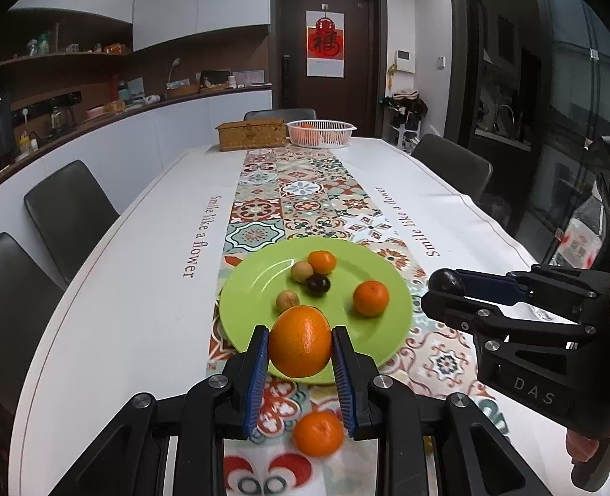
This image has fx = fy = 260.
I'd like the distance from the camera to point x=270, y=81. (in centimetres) 173.7cm
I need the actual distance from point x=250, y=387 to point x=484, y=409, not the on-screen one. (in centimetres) 25.5cm
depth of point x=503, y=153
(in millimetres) 1686mm
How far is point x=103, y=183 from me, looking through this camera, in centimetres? 96.9cm
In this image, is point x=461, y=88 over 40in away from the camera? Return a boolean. true
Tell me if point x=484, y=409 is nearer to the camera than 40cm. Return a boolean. true
